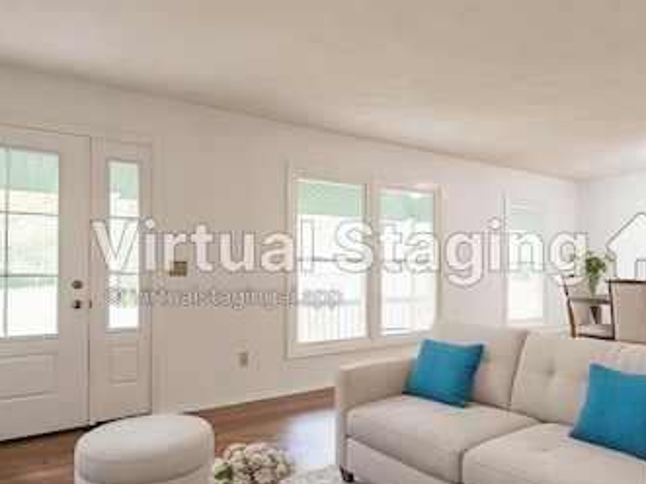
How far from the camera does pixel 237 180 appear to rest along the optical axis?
4699 millimetres

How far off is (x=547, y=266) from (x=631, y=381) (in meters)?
5.46

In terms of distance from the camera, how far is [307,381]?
503 centimetres

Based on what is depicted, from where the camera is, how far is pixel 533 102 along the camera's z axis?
4.00 meters

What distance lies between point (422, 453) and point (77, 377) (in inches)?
105

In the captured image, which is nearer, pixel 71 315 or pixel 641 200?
pixel 71 315

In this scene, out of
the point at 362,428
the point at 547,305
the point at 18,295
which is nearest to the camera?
the point at 362,428

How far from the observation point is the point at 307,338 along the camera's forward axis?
5.08 metres

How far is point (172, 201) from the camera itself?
440cm

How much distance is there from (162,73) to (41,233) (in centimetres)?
134

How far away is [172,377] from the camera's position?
4.32m

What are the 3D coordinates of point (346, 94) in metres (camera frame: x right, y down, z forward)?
(0.20, -1.08, 4.05)

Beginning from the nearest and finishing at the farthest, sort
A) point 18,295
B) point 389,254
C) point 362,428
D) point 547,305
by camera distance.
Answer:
point 362,428 → point 18,295 → point 389,254 → point 547,305

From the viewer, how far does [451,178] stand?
612 centimetres

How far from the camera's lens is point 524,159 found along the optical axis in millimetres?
6065

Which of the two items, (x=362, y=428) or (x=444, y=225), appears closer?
(x=362, y=428)

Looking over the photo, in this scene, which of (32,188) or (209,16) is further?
(32,188)

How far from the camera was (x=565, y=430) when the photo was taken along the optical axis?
7.48 ft

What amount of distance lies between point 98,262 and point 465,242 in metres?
3.90

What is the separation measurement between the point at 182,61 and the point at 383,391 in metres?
2.37

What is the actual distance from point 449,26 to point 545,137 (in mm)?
2652

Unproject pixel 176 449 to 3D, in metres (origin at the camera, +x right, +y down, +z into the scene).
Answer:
(-0.61, 0.90, 2.43)

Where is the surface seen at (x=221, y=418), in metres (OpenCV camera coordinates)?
(-0.72, 1.33, 4.18)
